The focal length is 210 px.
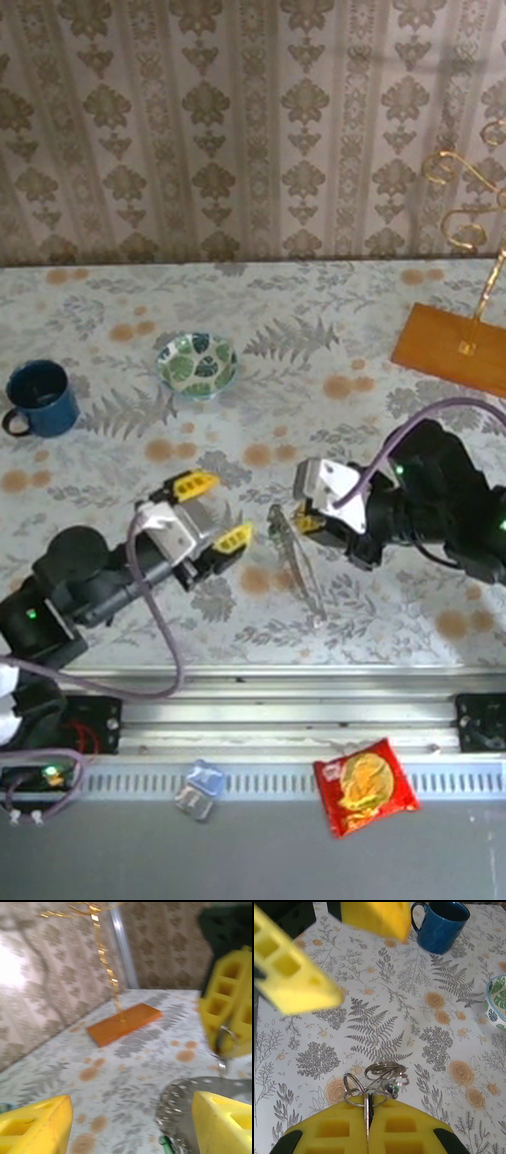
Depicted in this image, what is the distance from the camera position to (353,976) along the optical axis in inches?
15.80

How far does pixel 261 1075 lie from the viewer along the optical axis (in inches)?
10.69

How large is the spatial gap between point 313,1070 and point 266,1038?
9.0 centimetres

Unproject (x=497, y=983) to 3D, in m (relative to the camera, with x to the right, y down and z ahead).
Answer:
(0.223, -0.084, 0.403)

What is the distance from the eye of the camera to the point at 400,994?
1.312 ft

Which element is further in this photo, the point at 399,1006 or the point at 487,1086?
the point at 399,1006

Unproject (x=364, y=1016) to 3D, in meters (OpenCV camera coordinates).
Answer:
(-0.027, -0.021, 0.357)

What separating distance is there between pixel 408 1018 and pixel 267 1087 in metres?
0.249

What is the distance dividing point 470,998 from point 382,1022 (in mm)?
201

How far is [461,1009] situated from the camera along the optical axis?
0.410 metres

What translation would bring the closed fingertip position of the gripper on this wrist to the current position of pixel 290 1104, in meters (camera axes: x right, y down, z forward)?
(-0.112, 0.065, 0.168)

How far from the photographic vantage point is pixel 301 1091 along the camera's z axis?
0.894 ft

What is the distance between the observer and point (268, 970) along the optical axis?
0.282 ft

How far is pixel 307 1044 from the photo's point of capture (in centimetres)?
30.9

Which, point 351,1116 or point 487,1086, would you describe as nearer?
point 351,1116

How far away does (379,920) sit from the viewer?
5.05 inches

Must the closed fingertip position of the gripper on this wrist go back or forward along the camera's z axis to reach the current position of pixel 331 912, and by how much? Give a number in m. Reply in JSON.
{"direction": "forward", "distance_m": 0.062}

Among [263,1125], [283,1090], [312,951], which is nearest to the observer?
[263,1125]

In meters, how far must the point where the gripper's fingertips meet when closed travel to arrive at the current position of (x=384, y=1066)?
0.060

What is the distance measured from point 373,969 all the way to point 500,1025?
10.00 inches

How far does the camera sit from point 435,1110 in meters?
0.297

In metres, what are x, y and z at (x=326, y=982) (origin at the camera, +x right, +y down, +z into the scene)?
(-0.025, -0.021, 0.094)

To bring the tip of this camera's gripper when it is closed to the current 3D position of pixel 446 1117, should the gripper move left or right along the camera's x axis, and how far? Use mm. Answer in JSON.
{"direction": "right", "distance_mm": 99}

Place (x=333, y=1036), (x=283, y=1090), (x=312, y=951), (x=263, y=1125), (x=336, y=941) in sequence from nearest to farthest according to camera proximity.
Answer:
(x=263, y=1125) → (x=283, y=1090) → (x=333, y=1036) → (x=312, y=951) → (x=336, y=941)

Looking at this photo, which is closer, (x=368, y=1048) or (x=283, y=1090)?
(x=283, y=1090)

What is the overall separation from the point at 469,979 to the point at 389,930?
38.4 centimetres

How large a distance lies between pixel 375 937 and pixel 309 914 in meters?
0.355
